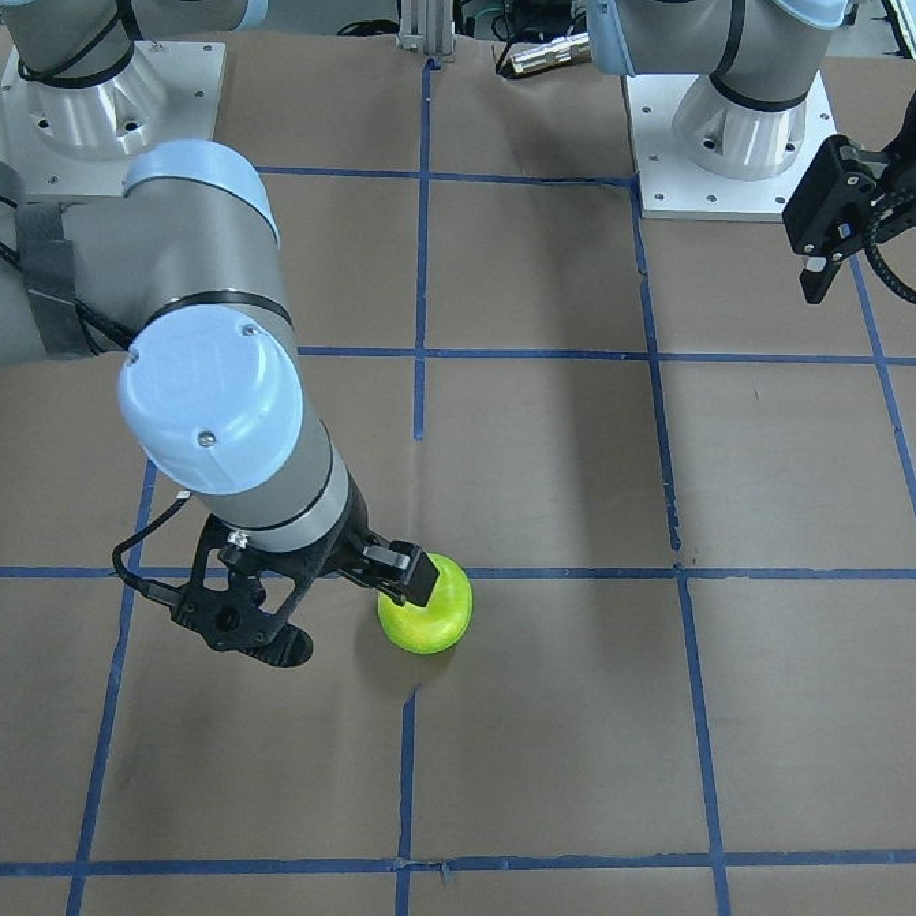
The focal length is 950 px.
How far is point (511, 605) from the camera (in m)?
0.839
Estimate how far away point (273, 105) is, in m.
1.145
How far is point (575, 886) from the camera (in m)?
0.732
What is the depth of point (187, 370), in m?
0.420
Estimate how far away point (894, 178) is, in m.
0.465
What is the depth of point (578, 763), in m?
0.776
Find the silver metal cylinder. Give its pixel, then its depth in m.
(557, 51), 1.181 m
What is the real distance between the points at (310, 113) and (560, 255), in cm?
36.0
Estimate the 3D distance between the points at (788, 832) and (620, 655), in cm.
18.9
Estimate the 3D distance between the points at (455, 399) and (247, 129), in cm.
44.2
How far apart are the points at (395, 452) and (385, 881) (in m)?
0.372
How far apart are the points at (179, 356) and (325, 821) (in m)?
0.467
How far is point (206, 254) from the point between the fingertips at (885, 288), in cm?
37.9
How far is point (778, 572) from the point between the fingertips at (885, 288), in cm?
38.1
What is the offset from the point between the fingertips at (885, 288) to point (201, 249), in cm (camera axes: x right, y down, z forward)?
-37.3, -0.7, -8.1
